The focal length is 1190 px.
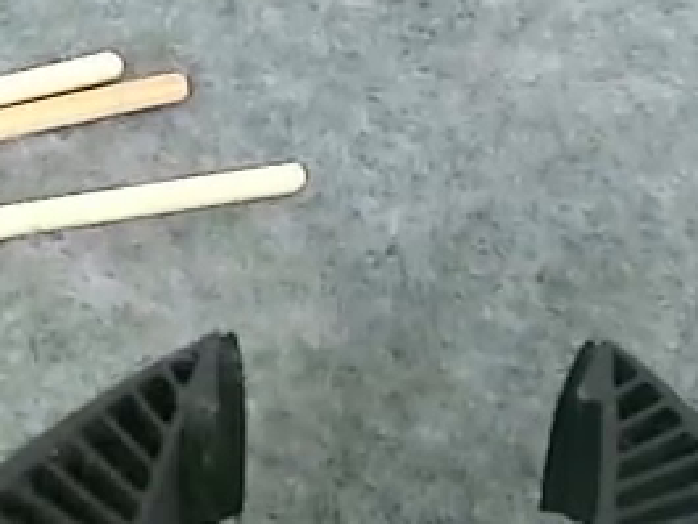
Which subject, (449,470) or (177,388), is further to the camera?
(449,470)

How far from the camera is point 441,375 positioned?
0.619ft

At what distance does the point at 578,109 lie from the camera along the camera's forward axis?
0.704 ft

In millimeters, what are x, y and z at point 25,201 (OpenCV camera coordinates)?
(-52, -10, 191)

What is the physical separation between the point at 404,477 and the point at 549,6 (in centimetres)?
9.6

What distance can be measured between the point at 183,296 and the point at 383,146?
4.4 centimetres

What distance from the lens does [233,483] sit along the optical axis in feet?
0.414

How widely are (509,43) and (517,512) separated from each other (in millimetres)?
86

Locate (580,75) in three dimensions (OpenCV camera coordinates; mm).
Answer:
(42, -34, 218)

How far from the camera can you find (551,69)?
0.218 m

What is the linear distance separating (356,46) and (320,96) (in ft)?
0.043

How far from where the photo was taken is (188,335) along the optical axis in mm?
186

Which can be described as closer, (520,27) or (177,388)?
(177,388)

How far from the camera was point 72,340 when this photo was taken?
0.183 meters

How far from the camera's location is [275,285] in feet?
0.628

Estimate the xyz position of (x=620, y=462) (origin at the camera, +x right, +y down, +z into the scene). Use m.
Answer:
(0.025, 0.018, 0.112)

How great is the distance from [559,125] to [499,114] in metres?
0.011

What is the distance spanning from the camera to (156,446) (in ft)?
0.379

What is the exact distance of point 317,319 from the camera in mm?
190

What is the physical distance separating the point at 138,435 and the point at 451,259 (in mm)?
90
